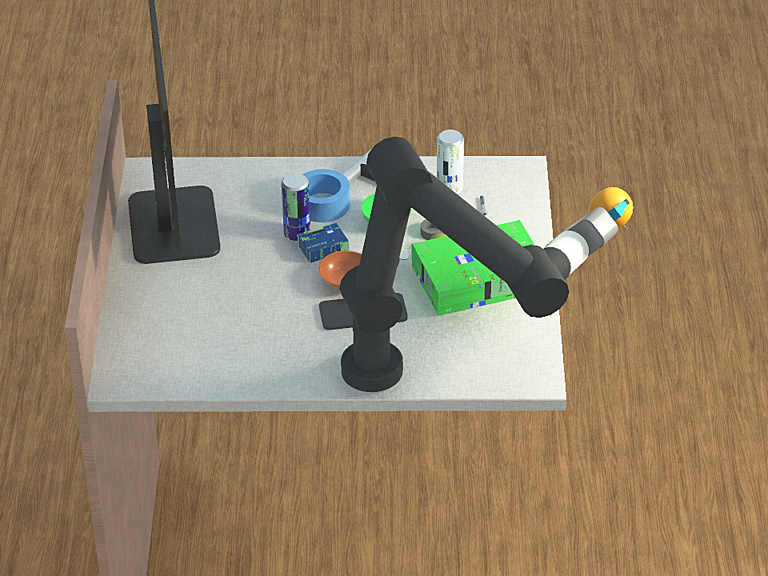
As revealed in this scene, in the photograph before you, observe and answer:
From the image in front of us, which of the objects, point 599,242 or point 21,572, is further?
point 21,572

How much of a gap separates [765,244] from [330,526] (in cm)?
148.5

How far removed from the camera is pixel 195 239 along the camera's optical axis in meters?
4.257

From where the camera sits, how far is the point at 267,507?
4965mm

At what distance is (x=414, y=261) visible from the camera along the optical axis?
4174mm

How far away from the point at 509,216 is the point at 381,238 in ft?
2.065

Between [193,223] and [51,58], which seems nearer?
[193,223]

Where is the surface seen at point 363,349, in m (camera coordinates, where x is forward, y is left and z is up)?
(3.903, 0.037, -0.110)

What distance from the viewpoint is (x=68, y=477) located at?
5043 millimetres

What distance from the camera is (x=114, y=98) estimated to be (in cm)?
431.4

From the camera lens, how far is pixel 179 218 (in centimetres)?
430.6

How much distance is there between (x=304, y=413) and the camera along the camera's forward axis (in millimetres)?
5196

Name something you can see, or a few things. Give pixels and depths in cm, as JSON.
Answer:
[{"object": "box", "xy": [322, 242], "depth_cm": 421.9}, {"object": "can", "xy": [450, 159], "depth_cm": 430.0}]

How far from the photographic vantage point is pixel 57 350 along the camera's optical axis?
17.619ft

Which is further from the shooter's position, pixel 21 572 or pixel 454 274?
pixel 21 572

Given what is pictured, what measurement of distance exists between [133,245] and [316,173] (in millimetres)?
398

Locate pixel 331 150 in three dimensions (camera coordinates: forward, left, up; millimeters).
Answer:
(5972, 144, 377)

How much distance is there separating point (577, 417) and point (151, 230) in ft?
4.435
